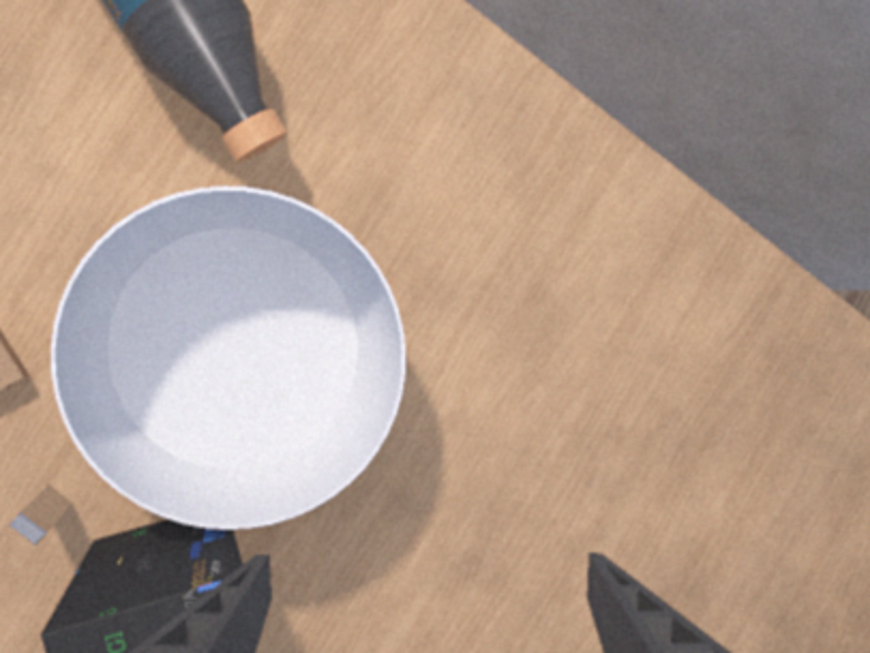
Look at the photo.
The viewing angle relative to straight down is 14°.
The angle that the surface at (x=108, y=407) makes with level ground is 70°.
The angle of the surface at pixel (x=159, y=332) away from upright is 90°.
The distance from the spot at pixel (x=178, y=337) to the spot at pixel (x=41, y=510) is 10.9 cm.
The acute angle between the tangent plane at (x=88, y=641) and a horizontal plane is 0°.
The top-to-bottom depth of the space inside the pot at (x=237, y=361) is 6.5 cm.
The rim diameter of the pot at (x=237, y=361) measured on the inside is 15.7 cm.
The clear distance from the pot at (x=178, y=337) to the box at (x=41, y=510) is 4.0 cm.
